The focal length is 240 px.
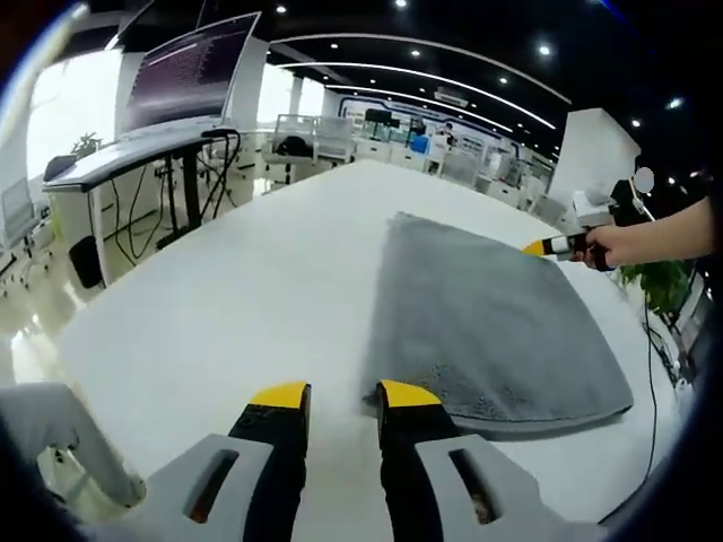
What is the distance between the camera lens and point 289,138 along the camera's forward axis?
2.185 metres

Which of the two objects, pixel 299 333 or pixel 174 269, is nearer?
pixel 299 333

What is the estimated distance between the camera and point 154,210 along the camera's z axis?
1958 millimetres

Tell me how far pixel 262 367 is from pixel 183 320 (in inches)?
3.04

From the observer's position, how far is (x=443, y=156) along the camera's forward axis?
2.429m

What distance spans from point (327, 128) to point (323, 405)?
300.6 cm

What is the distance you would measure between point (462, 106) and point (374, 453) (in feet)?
23.799

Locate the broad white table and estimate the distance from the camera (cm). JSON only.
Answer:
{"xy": [260, 283], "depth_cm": 19.9}

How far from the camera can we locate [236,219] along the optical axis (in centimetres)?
29.6

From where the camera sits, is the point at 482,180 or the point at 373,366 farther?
the point at 482,180

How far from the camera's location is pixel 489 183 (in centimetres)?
232.3

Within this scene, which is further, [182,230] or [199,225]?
[182,230]

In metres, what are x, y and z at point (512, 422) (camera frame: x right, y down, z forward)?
(0.113, 0.105, 0.117)

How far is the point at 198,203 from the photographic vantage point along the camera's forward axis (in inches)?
18.83

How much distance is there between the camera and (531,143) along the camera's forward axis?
456.4 centimetres

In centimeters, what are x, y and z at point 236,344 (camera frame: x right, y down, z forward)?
(-7.9, 4.8, 14.4)

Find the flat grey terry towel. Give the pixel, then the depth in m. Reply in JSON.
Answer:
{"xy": [491, 323], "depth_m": 0.206}

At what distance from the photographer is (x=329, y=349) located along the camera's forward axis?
157 mm

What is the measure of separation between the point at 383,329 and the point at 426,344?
0.036 meters
